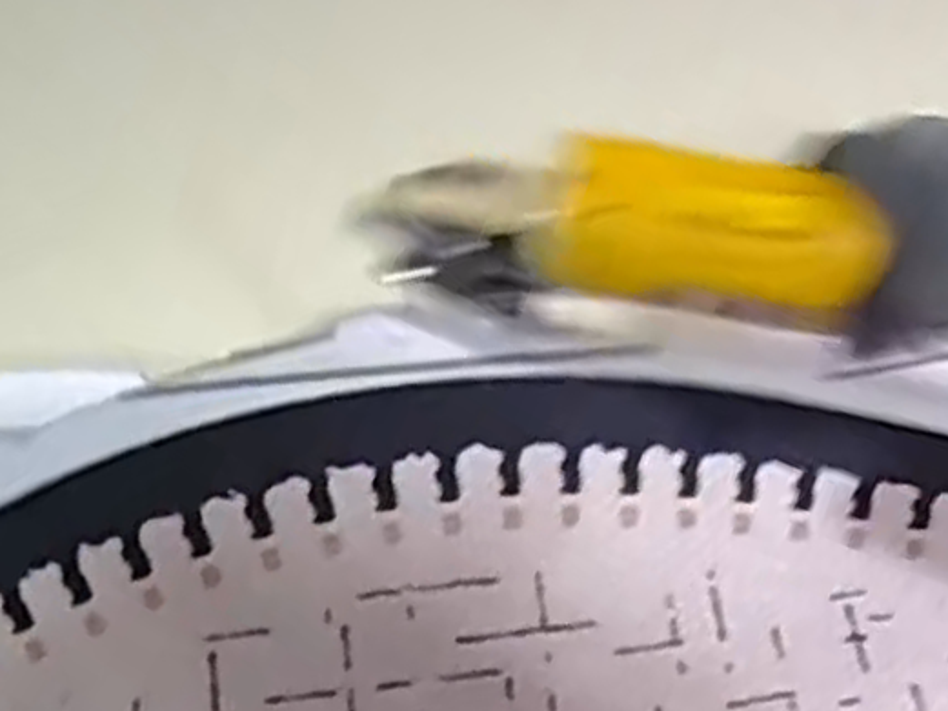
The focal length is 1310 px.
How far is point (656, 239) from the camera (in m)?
0.481
